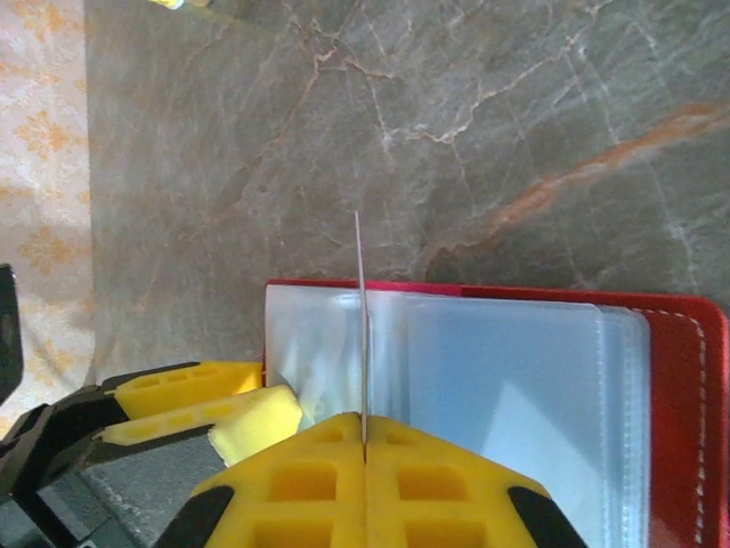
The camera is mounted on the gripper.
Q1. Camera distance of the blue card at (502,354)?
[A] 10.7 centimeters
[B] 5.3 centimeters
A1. A

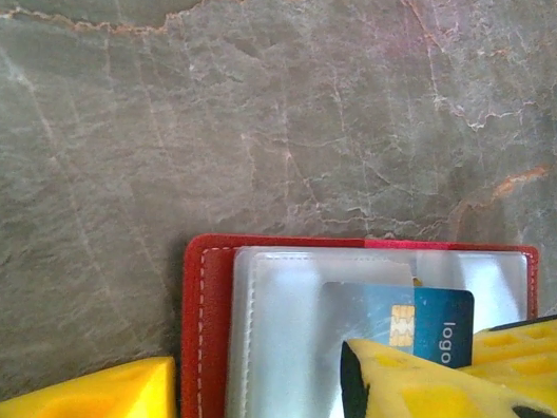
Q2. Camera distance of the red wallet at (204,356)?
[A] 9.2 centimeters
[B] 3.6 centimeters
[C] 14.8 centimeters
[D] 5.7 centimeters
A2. A

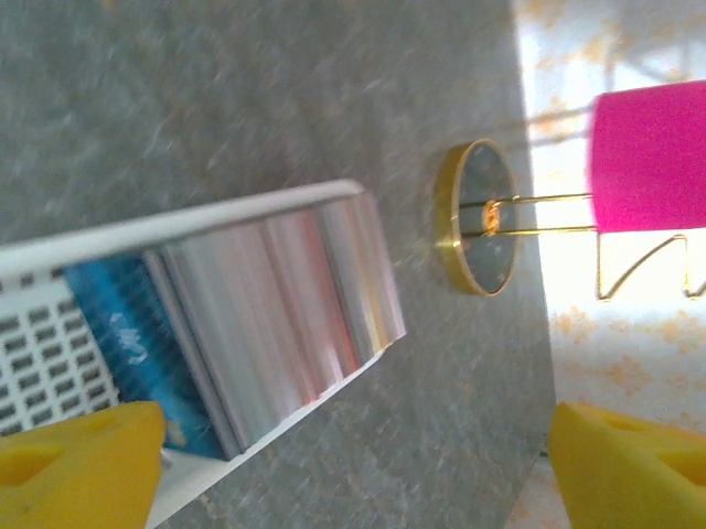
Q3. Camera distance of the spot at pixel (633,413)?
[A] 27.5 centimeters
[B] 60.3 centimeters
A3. B

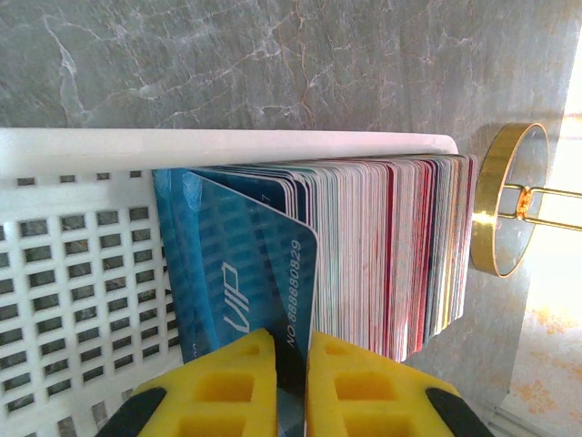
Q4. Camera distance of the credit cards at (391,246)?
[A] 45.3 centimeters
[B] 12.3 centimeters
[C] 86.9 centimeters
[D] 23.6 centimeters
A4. B

